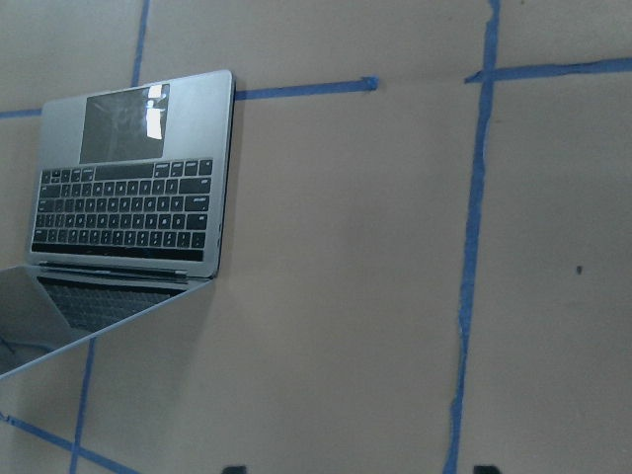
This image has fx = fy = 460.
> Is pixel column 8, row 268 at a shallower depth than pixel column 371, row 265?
No.
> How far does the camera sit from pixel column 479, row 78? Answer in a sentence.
The distance from the camera to pixel column 479, row 78 is 0.360 m.
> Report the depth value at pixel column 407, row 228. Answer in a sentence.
The camera sees pixel column 407, row 228 at a depth of 0.370 m.
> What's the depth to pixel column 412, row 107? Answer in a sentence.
In this image, the depth of pixel column 412, row 107 is roughly 0.382 m.
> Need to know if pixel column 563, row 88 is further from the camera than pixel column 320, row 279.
No.
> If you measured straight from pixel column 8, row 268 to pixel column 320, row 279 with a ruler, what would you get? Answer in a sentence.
Pixel column 8, row 268 and pixel column 320, row 279 sit about 0.461 m from each other.
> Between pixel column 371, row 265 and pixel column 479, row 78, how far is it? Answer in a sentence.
A straight line from pixel column 479, row 78 to pixel column 371, row 265 would be 0.171 m long.
